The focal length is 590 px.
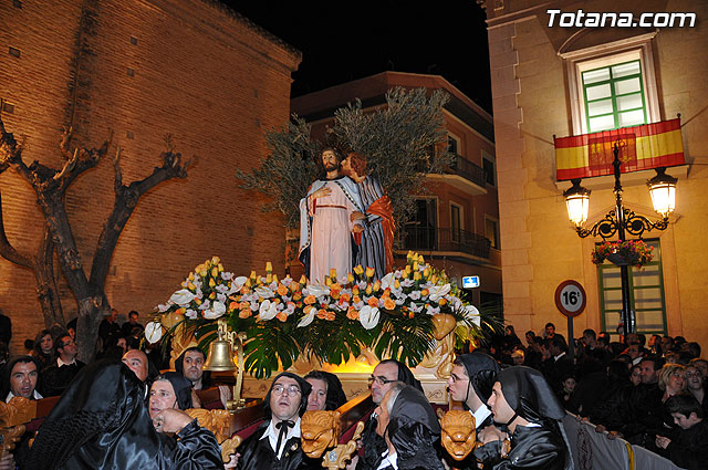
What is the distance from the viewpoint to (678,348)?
29.1 ft

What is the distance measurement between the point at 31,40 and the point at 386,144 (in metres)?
8.28

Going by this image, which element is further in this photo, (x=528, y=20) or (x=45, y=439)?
(x=528, y=20)

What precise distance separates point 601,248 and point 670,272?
2.50 meters

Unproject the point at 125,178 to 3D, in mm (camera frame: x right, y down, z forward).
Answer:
(-5733, -1416, 14742)

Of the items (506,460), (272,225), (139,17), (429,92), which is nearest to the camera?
(506,460)

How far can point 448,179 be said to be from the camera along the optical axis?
24.6 metres

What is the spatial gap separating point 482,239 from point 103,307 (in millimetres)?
18881

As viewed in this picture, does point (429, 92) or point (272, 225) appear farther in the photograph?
point (429, 92)

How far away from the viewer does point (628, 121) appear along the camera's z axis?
1269cm

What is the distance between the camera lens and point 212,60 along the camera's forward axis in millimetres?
17453

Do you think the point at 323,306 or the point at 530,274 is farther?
the point at 530,274

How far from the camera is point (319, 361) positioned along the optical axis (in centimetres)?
516

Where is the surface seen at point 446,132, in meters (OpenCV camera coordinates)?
(2.15, -2.39, 13.64)

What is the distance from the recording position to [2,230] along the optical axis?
11438 mm

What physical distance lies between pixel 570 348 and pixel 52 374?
701 cm

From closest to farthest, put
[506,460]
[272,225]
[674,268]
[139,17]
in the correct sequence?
1. [506,460]
2. [674,268]
3. [139,17]
4. [272,225]

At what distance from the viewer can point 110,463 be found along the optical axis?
237 cm

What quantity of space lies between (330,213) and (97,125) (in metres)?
10.0

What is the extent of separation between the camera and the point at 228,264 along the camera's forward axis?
17.3 metres

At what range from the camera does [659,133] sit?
462 inches

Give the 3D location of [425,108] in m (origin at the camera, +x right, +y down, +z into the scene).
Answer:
(1.60, -2.83, 13.20)

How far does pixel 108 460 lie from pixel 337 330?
2828mm
